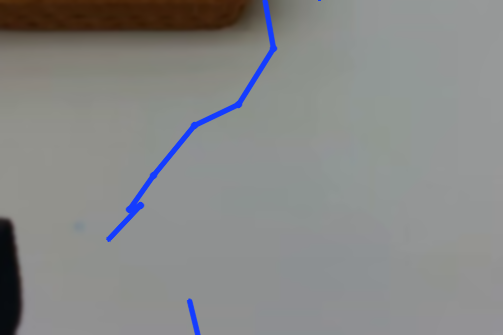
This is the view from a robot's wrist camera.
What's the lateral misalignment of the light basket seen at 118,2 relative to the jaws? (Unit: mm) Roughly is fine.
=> 109 to the left
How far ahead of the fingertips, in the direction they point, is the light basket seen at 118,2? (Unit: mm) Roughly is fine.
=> 388
